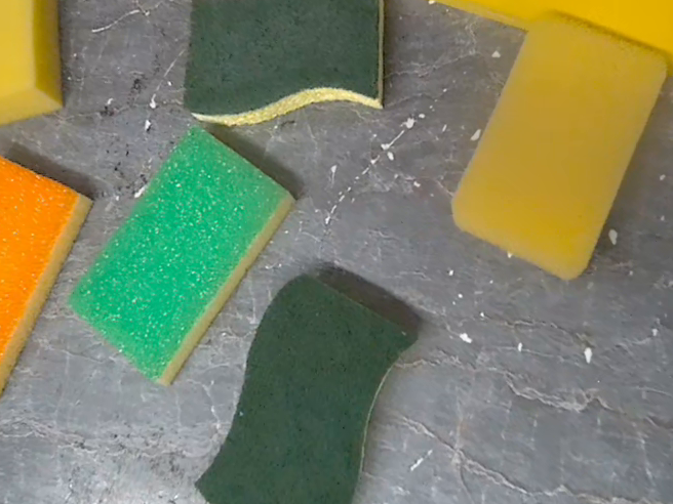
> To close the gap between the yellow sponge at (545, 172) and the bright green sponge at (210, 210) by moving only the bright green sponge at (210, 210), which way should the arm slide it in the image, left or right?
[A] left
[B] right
B
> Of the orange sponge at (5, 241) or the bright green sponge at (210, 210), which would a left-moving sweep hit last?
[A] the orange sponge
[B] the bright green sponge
A
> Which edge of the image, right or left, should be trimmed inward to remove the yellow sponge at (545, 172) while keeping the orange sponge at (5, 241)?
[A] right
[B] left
A
